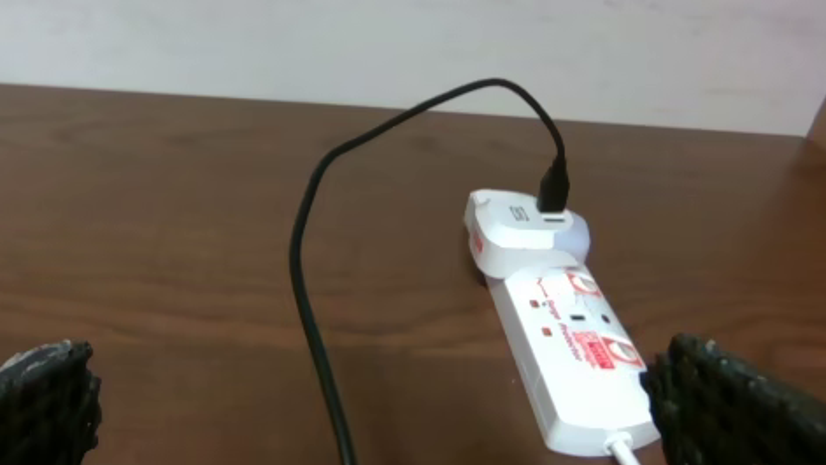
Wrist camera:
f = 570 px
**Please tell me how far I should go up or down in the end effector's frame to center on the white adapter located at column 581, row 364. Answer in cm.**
Down: 13.9 cm.

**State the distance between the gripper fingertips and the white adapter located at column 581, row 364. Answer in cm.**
24.4 cm.

